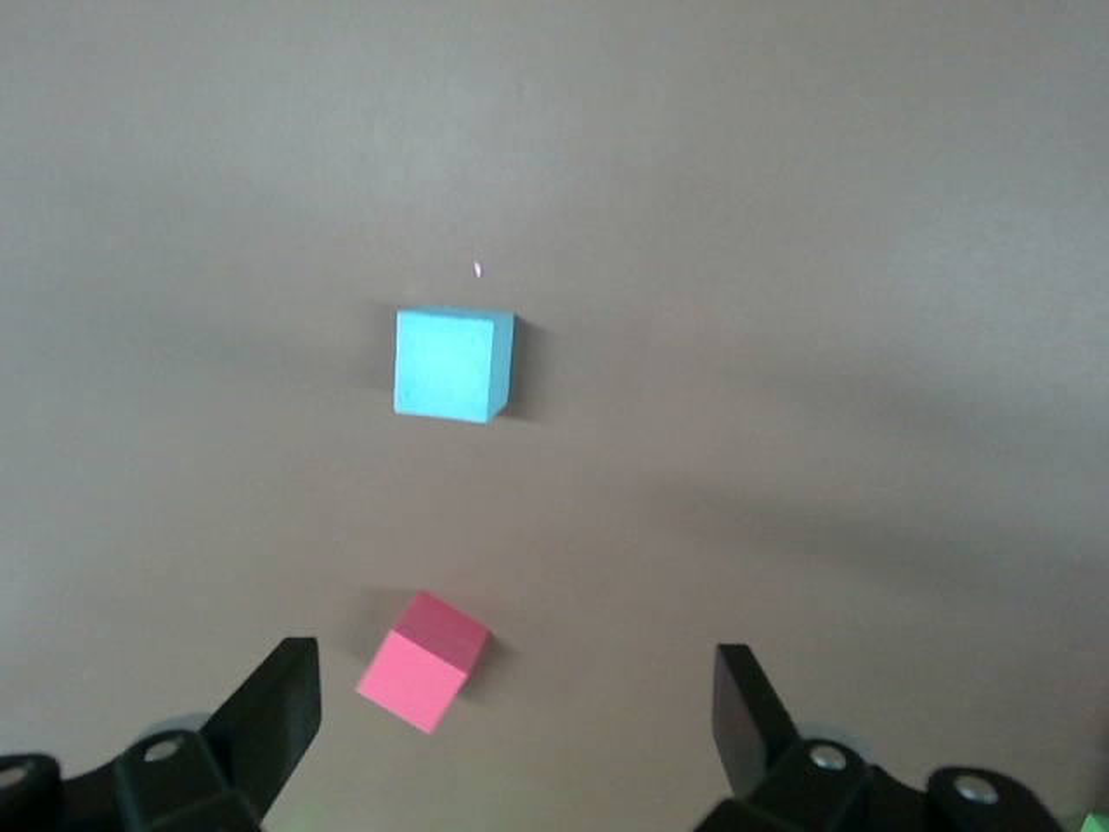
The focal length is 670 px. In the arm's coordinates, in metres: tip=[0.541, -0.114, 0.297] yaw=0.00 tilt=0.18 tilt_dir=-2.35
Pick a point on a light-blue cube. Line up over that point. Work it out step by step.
Light-blue cube: at (453, 364)
Spot straight below the gripper: (600, 420)
Gap right in the picture ~ -0.084 m
Gap up in the picture ~ 0.046 m
Picture right, in the arm's axes = (cos(yaw), sin(yaw)) = (cos(0.00), sin(0.00)) = (1.000, 0.000)
Picture up, in the arm's axes = (-sin(yaw), cos(yaw)) = (0.000, 1.000)
Move = gap right * picture right + gap up * picture up = -0.084 * (1.000, 0.000) + 0.046 * (0.000, 1.000) = (-0.084, 0.046) m
Goal = tip + move = (0.541, -0.114) + (-0.084, 0.046) = (0.457, -0.068) m
Distance to move = sqrt((-0.084)**2 + 0.046**2) = 0.096 m
Lined up before the move (within 0.02 m)? 0.096 >= 0.02, so no
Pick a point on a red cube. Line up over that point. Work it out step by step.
Red cube: at (420, 661)
Spot straight below the gripper: (600, 420)
Gap right in the picture ~ -0.120 m
Gap up in the picture ~ -0.159 m
Picture right, in the arm's axes = (cos(yaw), sin(yaw)) = (cos(0.00), sin(0.00)) = (1.000, 0.000)
Picture up, in the arm's axes = (-sin(yaw), cos(yaw)) = (0.000, 1.000)
Move = gap right * picture right + gap up * picture up = -0.120 * (1.000, 0.000) + (-0.159) * (0.000, 1.000) = (-0.120, -0.159) m
Goal = tip + move = (0.541, -0.114) + (-0.120, -0.159) = (0.421, -0.273) m
Distance to move = sqrt((-0.120)**2 + (-0.159)**2) = 0.199 m
Lined up before the move (within 0.02 m)? 0.199 >= 0.02, so no
